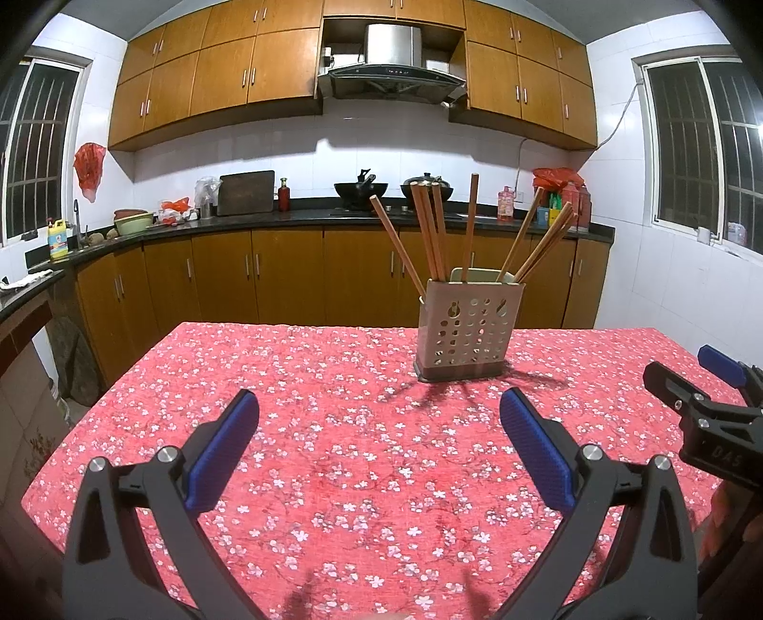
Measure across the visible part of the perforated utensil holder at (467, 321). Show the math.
Physical size ≈ 15.6 cm
Opposite edges: (464, 378), (474, 268)
Apparent size = √((474 − 464)² + (378 − 268)²) = 110 px
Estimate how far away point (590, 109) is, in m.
1.381
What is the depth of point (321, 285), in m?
1.510
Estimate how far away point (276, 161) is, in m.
1.743
